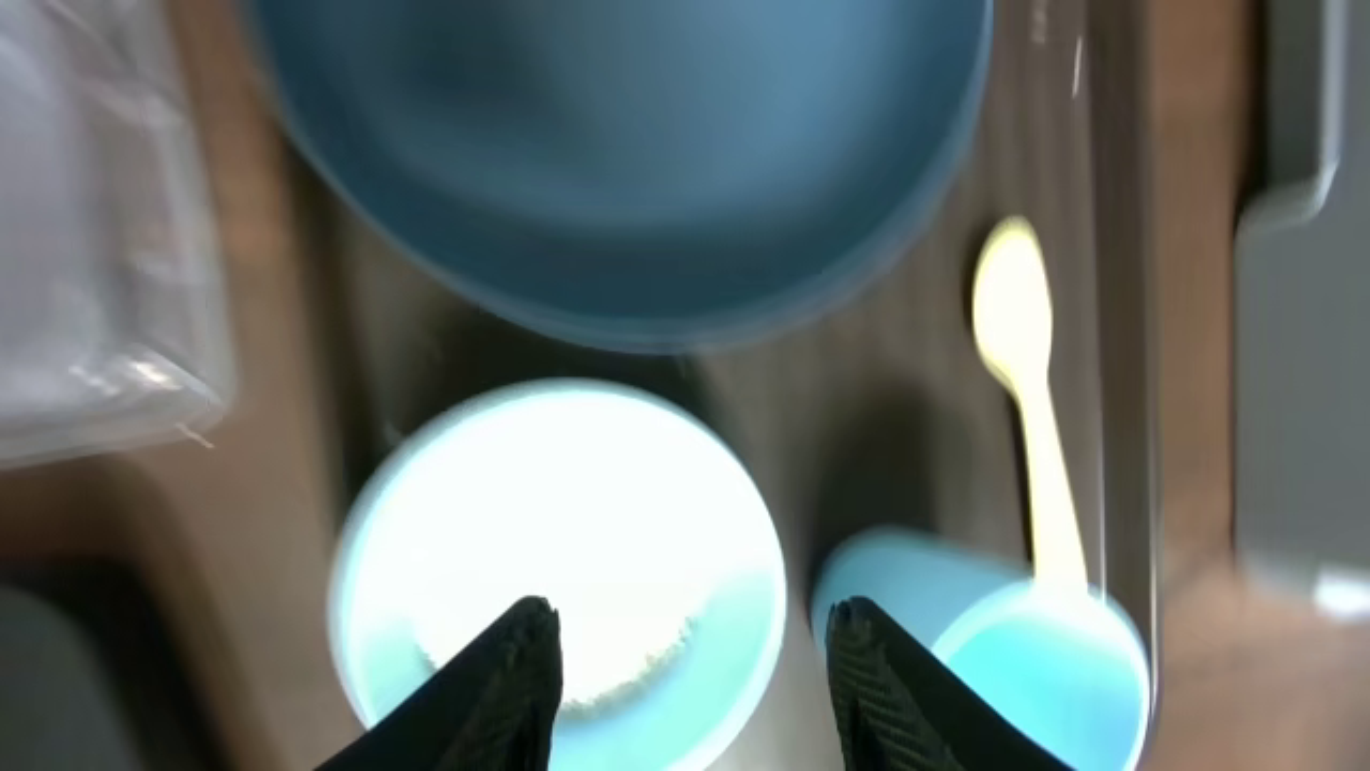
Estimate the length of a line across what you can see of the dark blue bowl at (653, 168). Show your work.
Physical span ~ 17.0 cm
Opposite edges: (328, 175), (951, 175)
Span in pixels = 951 - 328 = 623 px
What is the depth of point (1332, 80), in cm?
25.7
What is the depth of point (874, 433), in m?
0.260
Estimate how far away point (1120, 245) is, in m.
0.269
